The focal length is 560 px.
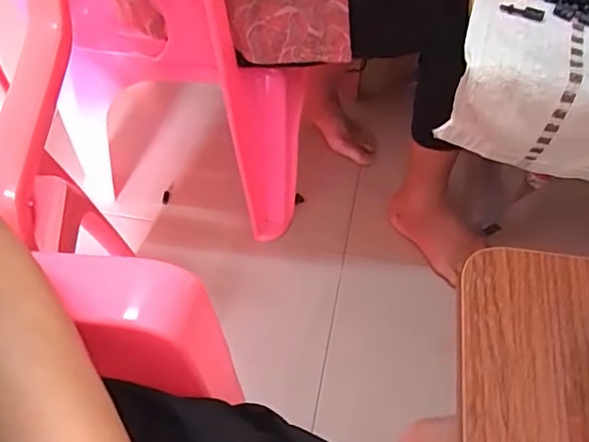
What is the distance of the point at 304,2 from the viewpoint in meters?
0.64

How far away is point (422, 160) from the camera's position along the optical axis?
929 millimetres

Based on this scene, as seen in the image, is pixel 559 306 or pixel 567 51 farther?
pixel 567 51

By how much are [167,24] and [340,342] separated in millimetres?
520

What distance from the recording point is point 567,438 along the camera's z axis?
0.27m

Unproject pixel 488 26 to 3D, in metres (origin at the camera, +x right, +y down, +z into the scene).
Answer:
(0.177, -0.176, 0.510)

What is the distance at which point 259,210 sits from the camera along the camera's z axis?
36.14 inches

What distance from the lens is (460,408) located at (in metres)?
0.28

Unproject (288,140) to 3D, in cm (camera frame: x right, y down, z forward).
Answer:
(-0.7, -11.9, 85.1)

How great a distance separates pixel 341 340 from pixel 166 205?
0.39 metres

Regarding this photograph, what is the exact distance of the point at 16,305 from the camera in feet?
0.98

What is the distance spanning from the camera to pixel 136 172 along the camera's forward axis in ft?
3.39

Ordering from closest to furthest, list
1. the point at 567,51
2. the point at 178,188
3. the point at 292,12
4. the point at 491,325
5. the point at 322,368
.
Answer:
the point at 491,325, the point at 567,51, the point at 292,12, the point at 322,368, the point at 178,188

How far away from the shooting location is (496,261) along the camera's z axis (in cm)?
33.4

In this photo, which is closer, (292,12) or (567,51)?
(567,51)

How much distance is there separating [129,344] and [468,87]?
34.4cm

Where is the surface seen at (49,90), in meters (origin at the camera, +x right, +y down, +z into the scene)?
(-0.217, -0.115, 0.533)

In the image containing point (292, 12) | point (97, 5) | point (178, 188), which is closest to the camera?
point (292, 12)

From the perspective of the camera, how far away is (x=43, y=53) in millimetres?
506

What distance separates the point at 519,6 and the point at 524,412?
394mm

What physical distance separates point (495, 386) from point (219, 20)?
506 millimetres

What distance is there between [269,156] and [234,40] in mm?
219

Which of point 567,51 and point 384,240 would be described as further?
point 384,240
